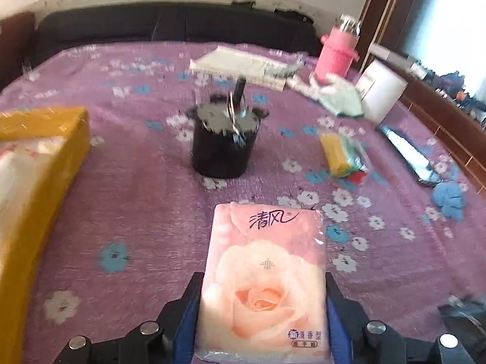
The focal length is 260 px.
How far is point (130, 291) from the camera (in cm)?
13.8
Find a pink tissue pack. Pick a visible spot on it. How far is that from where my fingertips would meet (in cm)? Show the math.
Where the fingertips would meet: pixel (262, 277), depth ≈ 13.1 cm
Pink tissue pack: pixel (263, 304), depth ≈ 9.9 cm
Ahead = object depth - fingertip depth = 9.9 - 13.1 = -3.2 cm
Right of the fingertips ≈ 0.0 cm
Down from the fingertips ≈ 0.3 cm
Total distance = √(ahead² + right² + down²) = √((-3.2)² + 0.0² + 0.3²) = 3.2 cm
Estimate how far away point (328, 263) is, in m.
0.192
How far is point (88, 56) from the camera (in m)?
0.410
